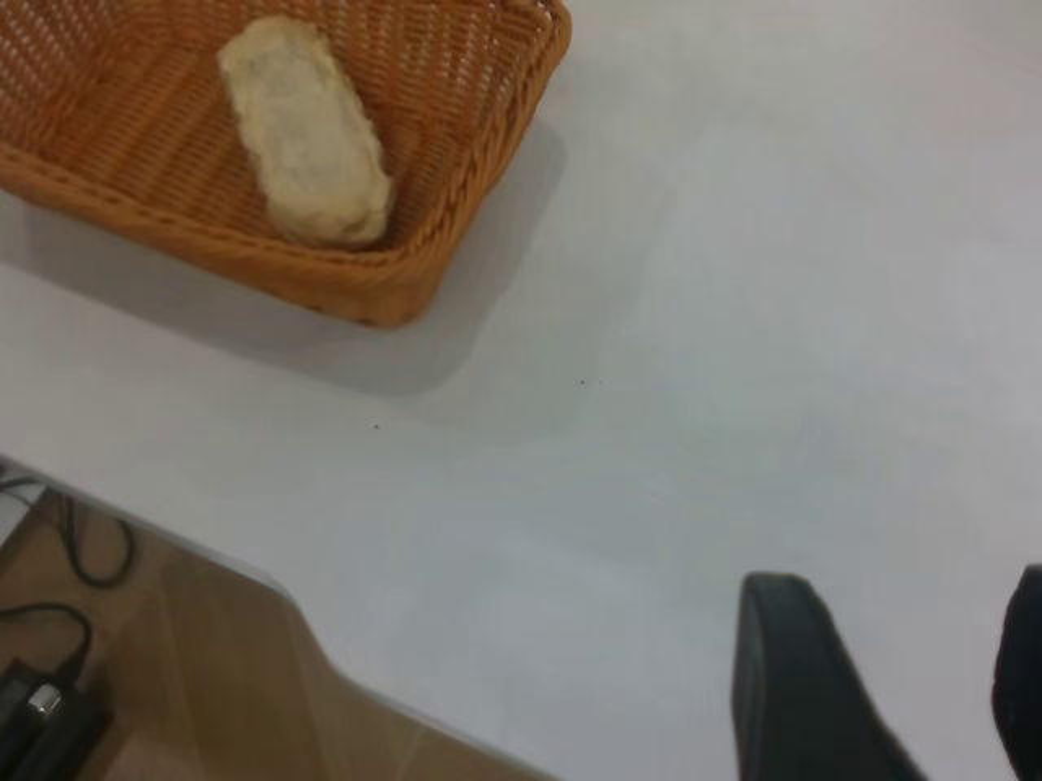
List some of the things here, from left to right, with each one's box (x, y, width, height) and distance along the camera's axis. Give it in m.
1. brown wicker basket: [0, 0, 571, 327], 0.541 m
2. beige bread loaf: [220, 16, 174, 231], 0.477 m

